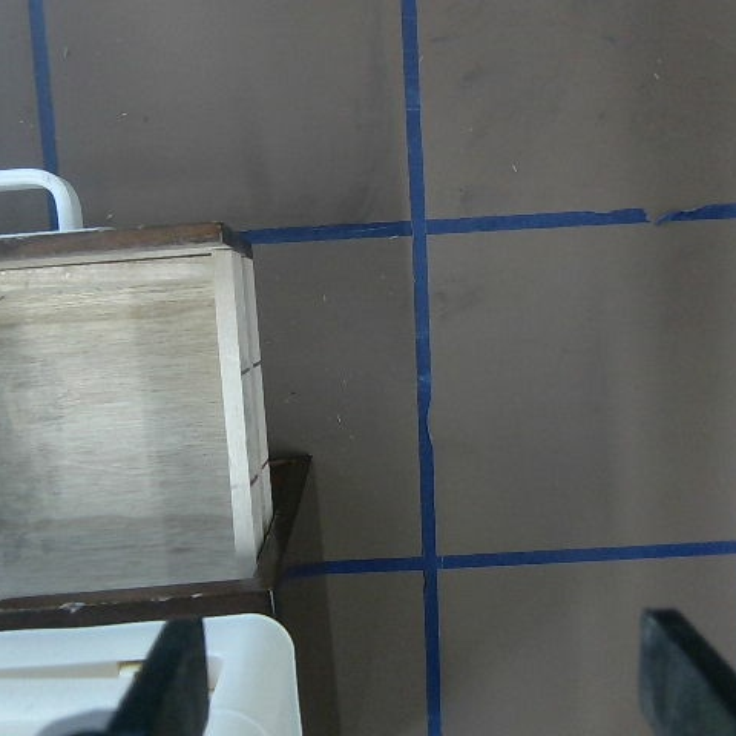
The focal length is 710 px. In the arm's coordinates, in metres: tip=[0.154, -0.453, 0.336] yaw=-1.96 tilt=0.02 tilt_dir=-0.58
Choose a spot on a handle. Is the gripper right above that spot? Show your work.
Handle: pixel (13, 180)
Spot straight below the gripper: (384, 412)
Error right in the image ≈ -0.172 m
Error up in the image ≈ 0.135 m
Image right, in the arm's axes = (cos(yaw), sin(yaw)) = (cos(-1.96), sin(-1.96)) = (-0.379, -0.925)
Image up, in the arm's axes = (-sin(yaw), cos(yaw)) = (0.925, -0.379)
Move = error right × image right + error up × image up = -0.172 × (-0.379, -0.925) + 0.135 × (0.925, -0.379) = (0.190, 0.108) m
New position = tip + move = (0.154, -0.453) + (0.190, 0.108) = (0.344, -0.345) m
Distance to move = √(0.190² + 0.108²) = 0.219 m
Lined up (within 0.02 m)? 0.219 ≥ 0.02, so no
